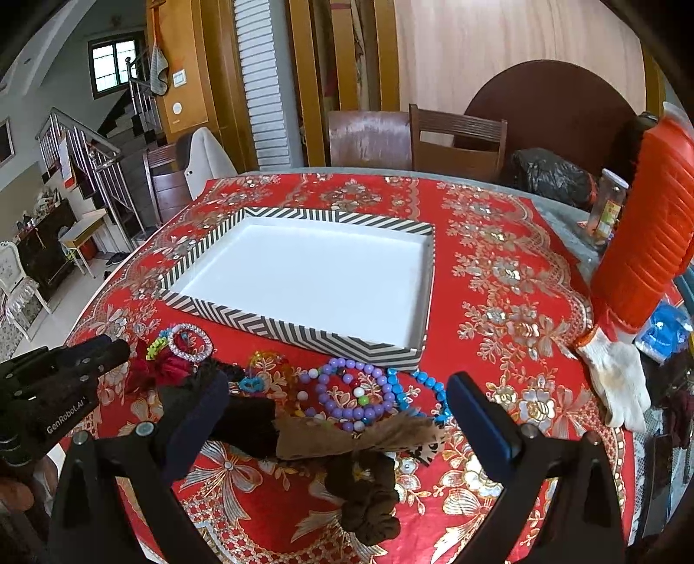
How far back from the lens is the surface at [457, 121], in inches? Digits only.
29.3
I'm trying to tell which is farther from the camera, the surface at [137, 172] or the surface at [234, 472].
surface at [137, 172]
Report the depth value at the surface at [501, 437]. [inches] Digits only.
2.4
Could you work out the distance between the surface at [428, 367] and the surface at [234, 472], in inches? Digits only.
8.0
